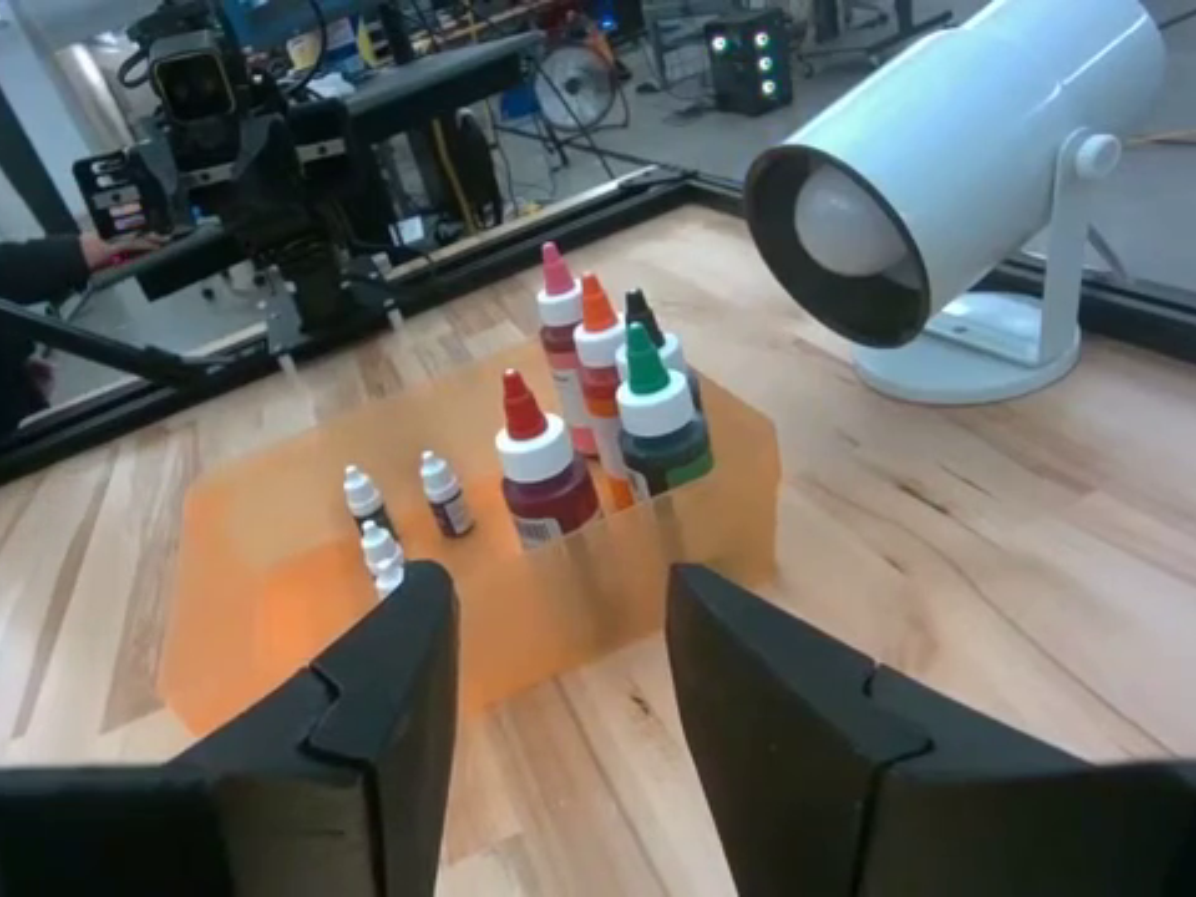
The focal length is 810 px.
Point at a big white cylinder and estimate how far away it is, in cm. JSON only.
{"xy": [958, 173], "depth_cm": 32.3}
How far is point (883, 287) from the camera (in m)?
0.374
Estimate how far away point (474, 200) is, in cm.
190.2
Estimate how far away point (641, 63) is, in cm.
531.6
